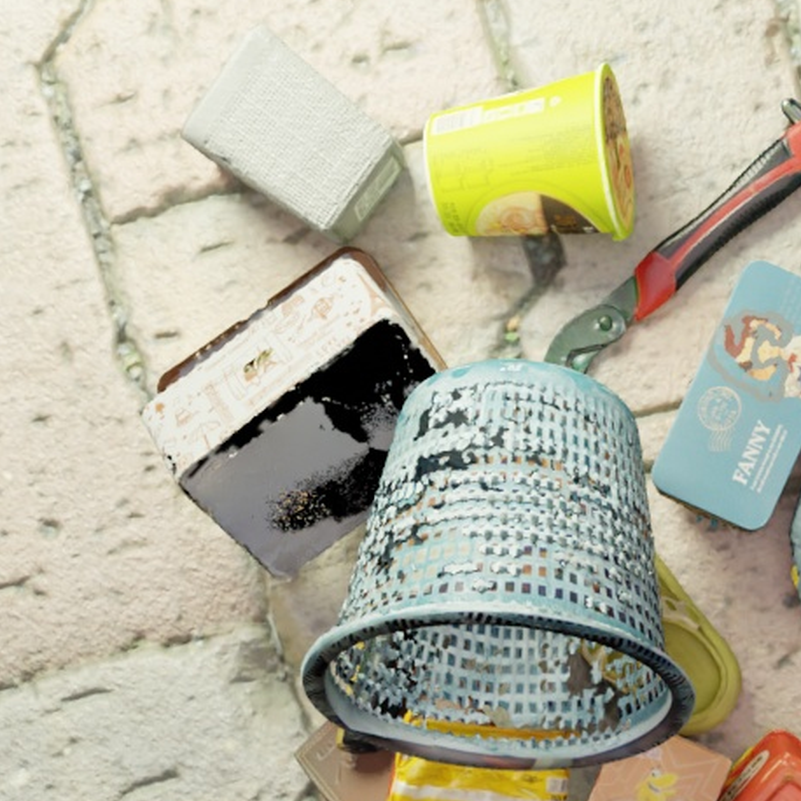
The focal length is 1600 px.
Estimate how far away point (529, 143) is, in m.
1.00
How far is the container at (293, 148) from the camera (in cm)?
106.2
